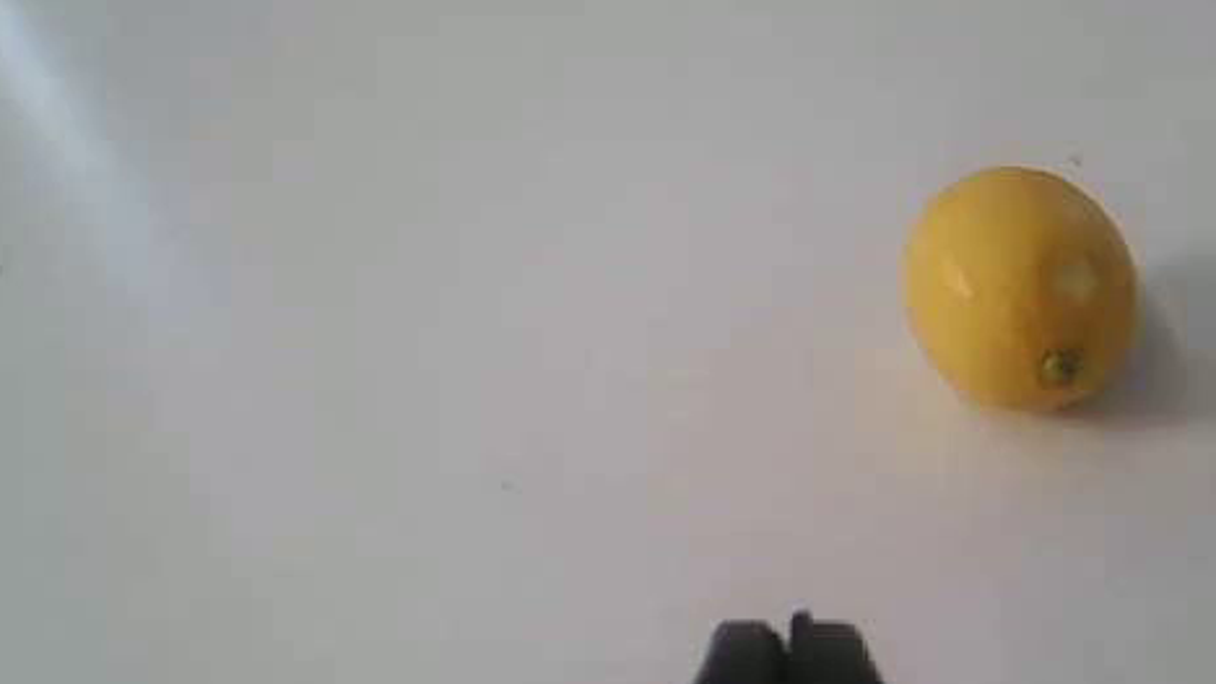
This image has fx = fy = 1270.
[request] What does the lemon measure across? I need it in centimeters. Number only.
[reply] 5.1
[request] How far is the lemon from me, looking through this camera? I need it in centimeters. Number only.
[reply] 28.4
